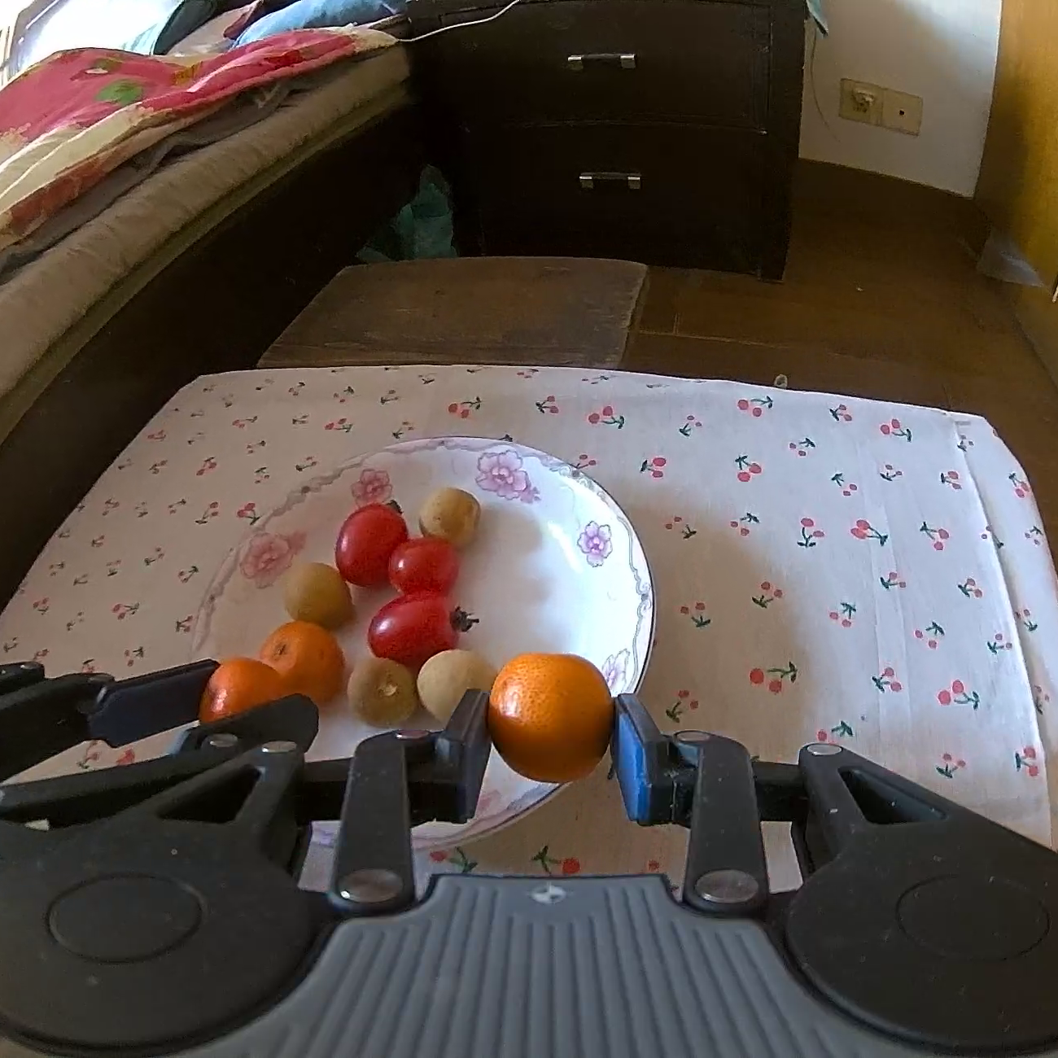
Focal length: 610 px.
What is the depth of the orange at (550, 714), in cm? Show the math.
Actual size ≈ 2.9 cm
Opposite edges: (548, 781), (552, 654)
Apparent size = √((552 - 548)² + (781 - 654)²) = 127 px
Distance = focal length · actual size / apparent size = 610 · 2.9 / 127 = 13.9 cm
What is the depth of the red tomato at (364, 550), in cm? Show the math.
Actual size ≈ 3.6 cm
Opposite edges: (348, 580), (389, 506)
Apparent size = √((389 - 348)² + (580 - 506)²) = 85 px
Distance = focal length · actual size / apparent size = 610 · 3.6 / 85 = 25.8 cm
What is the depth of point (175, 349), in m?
0.43
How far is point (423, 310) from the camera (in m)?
0.42
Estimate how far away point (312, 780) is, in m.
0.09
